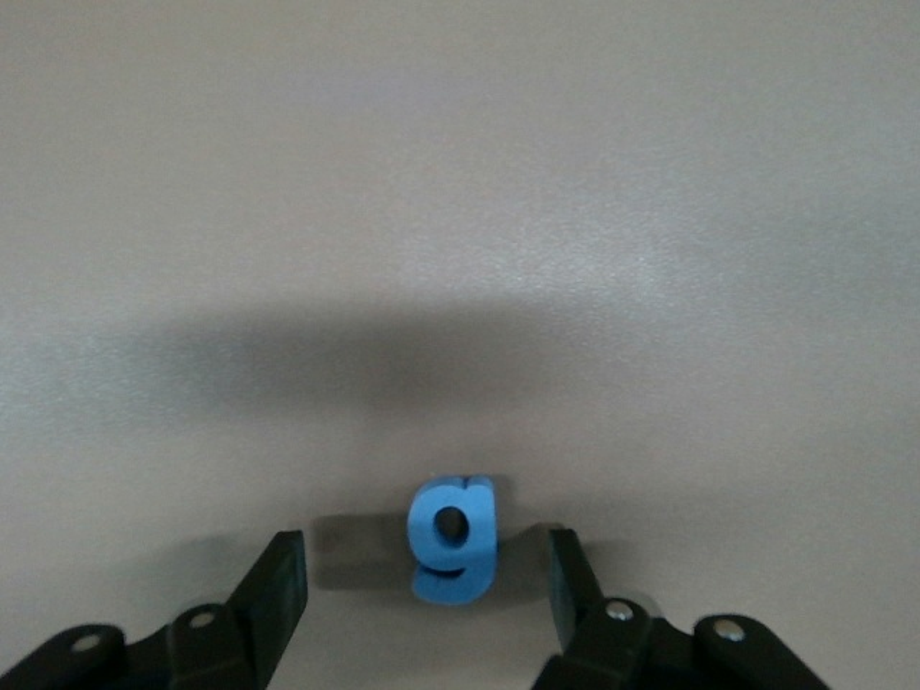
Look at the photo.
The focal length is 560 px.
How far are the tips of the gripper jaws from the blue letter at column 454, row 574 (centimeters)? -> Approximately 1.5 cm
